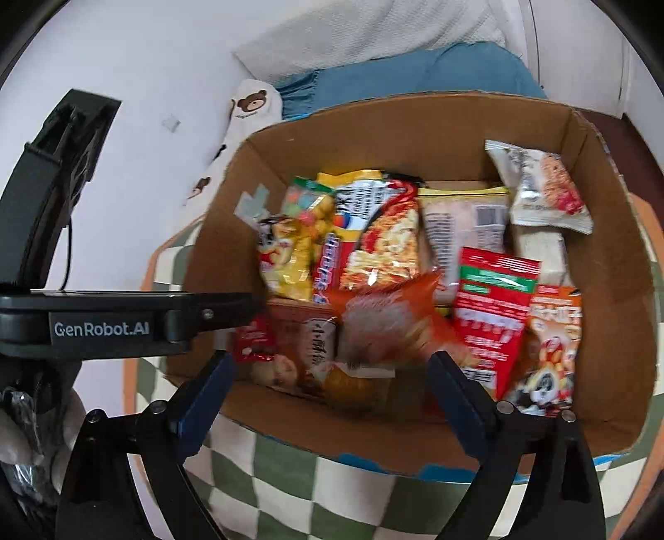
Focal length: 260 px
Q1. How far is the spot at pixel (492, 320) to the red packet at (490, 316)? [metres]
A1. 0.003 m.

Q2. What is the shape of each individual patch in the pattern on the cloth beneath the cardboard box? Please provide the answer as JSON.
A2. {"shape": "square"}

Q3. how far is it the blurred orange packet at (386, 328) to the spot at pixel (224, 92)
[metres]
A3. 1.552 m.

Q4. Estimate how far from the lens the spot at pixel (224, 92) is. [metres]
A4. 1.063 m.

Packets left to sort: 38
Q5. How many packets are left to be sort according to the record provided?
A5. There are 38 packets left to sort.

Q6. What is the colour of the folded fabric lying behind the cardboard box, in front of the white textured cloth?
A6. Muted blue

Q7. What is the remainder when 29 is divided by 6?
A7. Five

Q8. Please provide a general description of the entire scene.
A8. A view from a wrist-mounted or hand-held gripper shows an open container filled with assorted packaged snacks, with the dark gripper jaws extending in from the lower edge. The container rests on a patterned cloth, and folded fabrics and a pale wall are visible behind it.

